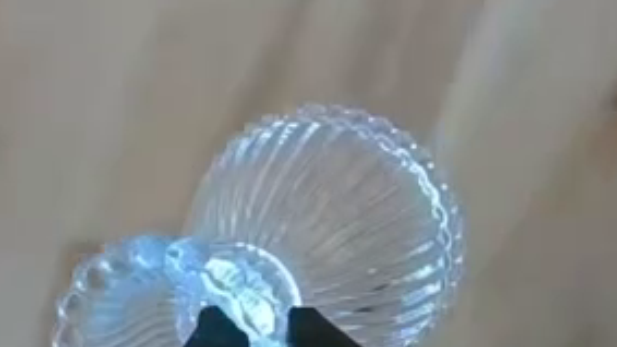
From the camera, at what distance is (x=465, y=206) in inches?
8.52

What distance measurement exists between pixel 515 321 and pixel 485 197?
3.8cm

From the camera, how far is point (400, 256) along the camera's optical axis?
0.531ft

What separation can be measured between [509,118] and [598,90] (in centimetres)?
2.6

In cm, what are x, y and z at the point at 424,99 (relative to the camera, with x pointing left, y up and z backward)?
(-3.2, 2.1, -21.4)

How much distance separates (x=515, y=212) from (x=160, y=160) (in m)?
0.10

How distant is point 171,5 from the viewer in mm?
205

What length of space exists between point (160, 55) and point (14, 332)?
0.309 feet

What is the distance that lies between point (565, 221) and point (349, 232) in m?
0.09

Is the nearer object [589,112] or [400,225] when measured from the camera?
[400,225]

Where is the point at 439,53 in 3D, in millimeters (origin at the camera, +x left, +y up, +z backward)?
(-36, 34, -215)

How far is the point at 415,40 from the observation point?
21.4 cm

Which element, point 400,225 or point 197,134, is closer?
point 400,225

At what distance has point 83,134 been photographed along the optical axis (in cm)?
20.2

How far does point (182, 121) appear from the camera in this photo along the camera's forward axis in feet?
0.68

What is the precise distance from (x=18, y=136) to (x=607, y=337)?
0.606 feet

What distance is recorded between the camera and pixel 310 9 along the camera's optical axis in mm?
210

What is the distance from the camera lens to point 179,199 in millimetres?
206

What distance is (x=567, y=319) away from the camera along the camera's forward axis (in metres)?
0.22

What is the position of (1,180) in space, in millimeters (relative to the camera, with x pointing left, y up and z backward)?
(91, -2, -200)
